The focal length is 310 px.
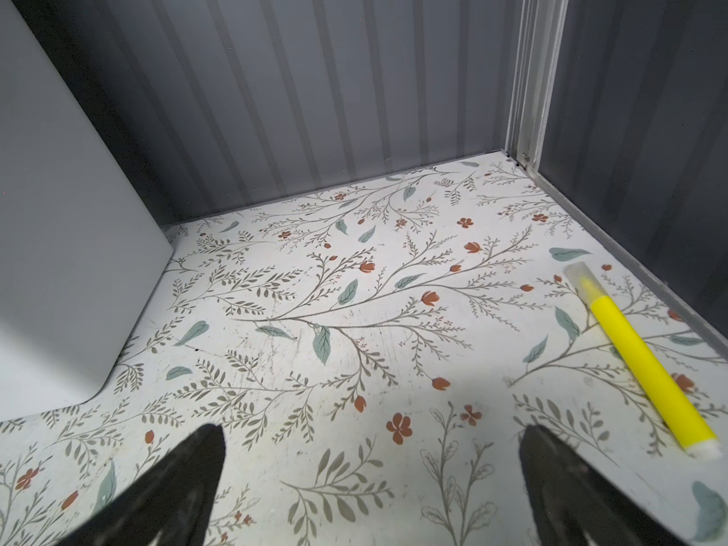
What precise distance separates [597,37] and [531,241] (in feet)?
0.670

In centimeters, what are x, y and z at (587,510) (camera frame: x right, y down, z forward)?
(4.8, 4.8, 6.6)

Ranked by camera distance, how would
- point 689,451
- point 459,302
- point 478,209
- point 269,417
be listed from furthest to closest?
point 478,209
point 459,302
point 269,417
point 689,451

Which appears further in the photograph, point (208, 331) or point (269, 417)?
point (208, 331)

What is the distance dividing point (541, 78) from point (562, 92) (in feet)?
0.118

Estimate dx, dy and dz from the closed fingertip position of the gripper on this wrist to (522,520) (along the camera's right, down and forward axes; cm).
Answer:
(7.9, 6.9, 6.0)

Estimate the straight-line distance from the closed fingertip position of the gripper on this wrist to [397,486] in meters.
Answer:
0.105

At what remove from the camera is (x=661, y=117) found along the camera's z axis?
247mm

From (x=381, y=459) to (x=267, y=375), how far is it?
0.354 feet

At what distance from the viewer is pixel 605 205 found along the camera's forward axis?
12.93 inches

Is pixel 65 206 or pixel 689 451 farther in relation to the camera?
pixel 65 206

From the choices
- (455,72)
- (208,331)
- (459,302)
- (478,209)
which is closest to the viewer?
(459,302)

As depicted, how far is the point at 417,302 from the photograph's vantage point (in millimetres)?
266

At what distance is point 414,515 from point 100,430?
0.237 metres

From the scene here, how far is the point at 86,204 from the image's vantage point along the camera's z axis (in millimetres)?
278

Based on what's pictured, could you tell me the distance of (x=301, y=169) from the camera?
462mm

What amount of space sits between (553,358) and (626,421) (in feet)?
0.155

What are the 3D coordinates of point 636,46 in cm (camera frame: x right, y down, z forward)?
(23.7, -18.4, 25.4)

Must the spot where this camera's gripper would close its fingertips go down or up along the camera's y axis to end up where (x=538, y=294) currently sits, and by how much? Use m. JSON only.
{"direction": "up", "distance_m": 0.032}

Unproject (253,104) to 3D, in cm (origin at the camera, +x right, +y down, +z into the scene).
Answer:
(-14.4, -20.7, 40.2)

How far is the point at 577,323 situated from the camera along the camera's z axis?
0.222 m

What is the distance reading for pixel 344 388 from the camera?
0.225 m

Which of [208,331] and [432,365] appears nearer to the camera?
[432,365]

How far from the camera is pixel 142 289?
0.332 meters

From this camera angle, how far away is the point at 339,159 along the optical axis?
457 mm

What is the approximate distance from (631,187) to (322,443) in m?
0.352

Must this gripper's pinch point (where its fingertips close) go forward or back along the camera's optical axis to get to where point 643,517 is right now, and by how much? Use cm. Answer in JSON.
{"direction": "back", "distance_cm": 3.6}
